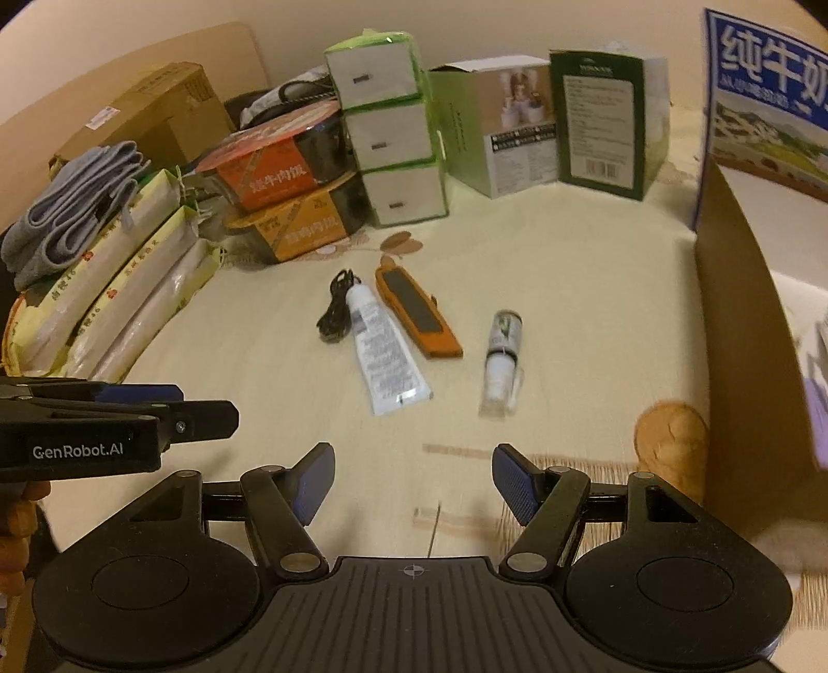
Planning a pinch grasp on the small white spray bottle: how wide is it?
Close to 2.5 centimetres.

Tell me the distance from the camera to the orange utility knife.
33.5 centimetres, roughly.

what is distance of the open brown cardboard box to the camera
Looks like 17.1 centimetres.

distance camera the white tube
Its depth is about 31.7 centimetres.

